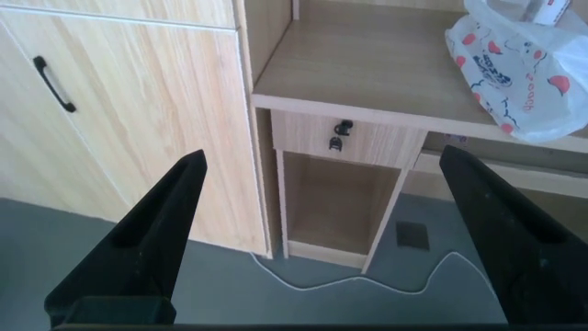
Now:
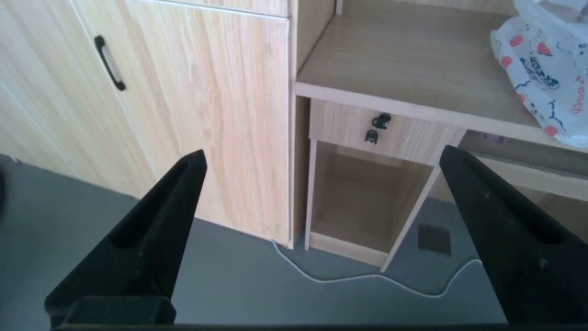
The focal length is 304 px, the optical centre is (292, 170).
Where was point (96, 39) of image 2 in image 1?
[36, 60]
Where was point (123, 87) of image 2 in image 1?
[73, 109]
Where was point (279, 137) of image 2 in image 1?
[243, 150]
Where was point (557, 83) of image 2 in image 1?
[509, 80]
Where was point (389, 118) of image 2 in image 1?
[350, 124]
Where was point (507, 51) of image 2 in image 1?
[461, 51]
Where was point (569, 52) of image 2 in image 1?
[516, 51]
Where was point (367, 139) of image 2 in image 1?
[331, 146]
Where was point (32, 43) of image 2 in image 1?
out of view
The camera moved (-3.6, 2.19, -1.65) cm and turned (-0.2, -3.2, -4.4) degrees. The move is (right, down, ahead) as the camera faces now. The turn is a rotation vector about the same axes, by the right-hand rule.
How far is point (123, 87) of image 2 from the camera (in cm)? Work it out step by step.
Same point in image 1: (73, 109)
Lens distortion: small
Corrected for the turn = (73, 109) rotated by (0.2, 3.2, 4.4) degrees = (103, 95)
Disparity in x = 103 - 123 = -20 px
Pixels from centre = 103 - 292 = -189 px
Depth = (focal length × move right - pixels from centre × move ahead) / disparity = (304 × (-3.6) - (-189) × (-1.65)) / (-20) = (-1094.4 - 311.85) / (-20) = -1406.25 / (-20) = 70.3 cm
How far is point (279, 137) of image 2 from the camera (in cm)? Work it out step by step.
Same point in image 1: (243, 150)
Lens distortion: small
Corrected for the turn = (243, 150) rotated by (0.2, 3.2, 4.4) degrees = (262, 146)
Disparity in x = 262 - 279 = -17 px
Pixels from centre = 262 - 292 = -30 px
Depth = (focal length × move right - pixels from centre × move ahead) / disparity = (304 × (-3.6) - (-30) × (-1.65)) / (-17) = (-1094.4 - 49.5) / (-17) = -1143.9 / (-17) = 67.3 cm
